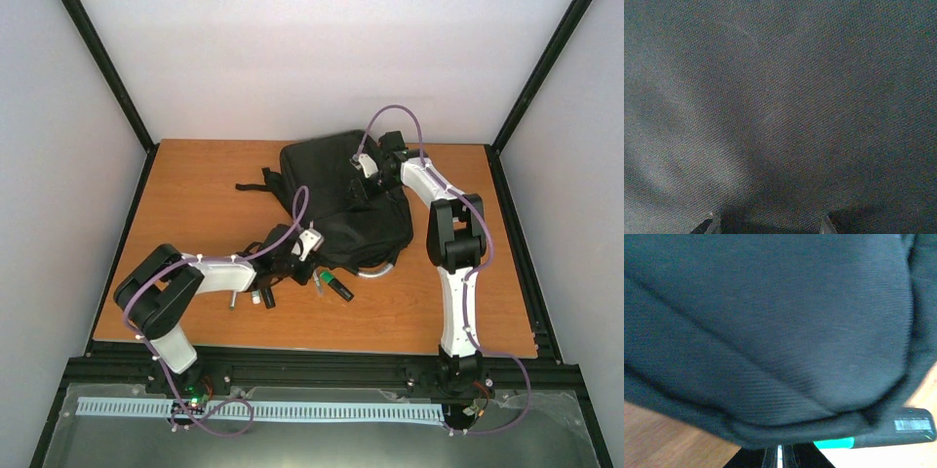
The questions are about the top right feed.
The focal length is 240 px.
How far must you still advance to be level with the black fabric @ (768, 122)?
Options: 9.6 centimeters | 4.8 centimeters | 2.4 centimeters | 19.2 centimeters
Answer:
2.4 centimeters
